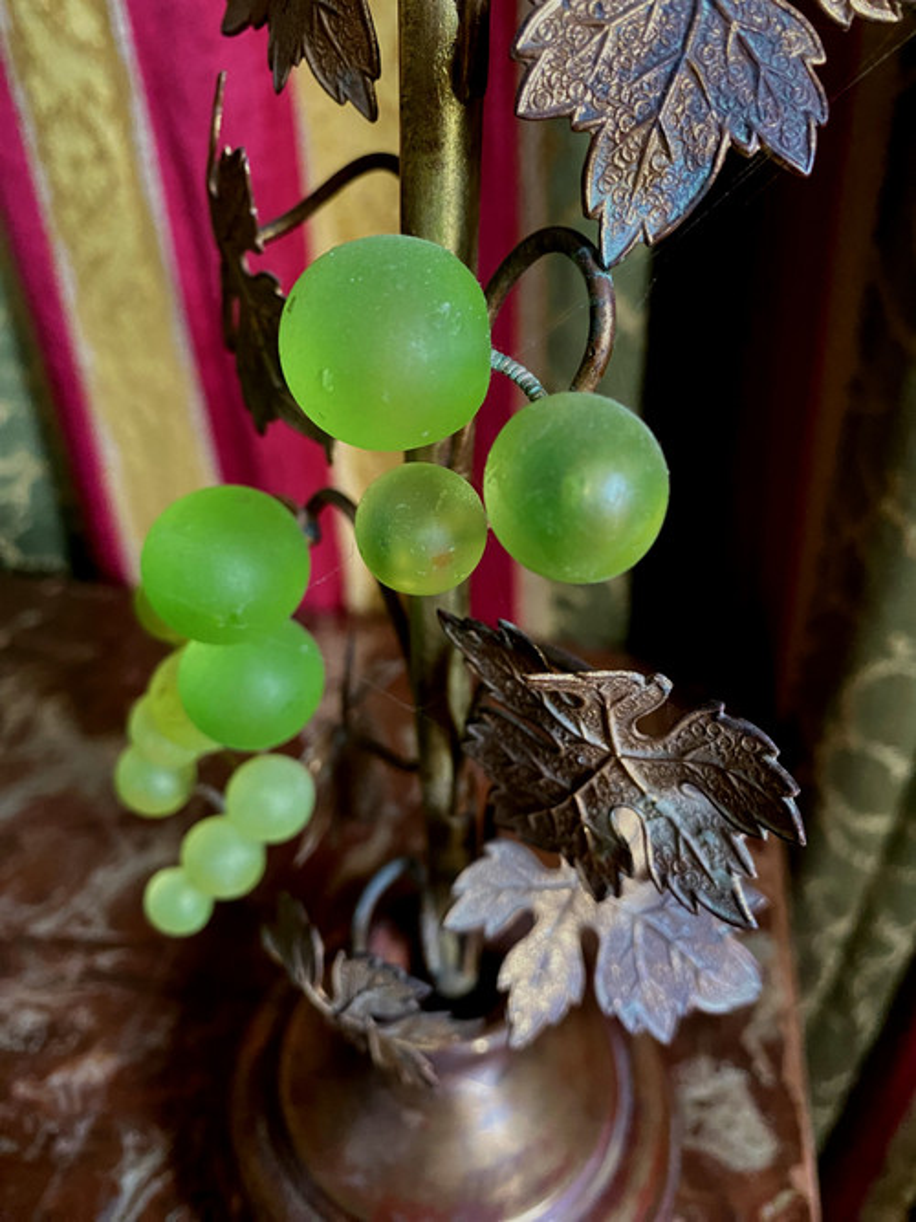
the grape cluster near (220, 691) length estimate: 6 centimetres
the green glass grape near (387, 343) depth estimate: 15 centimetres
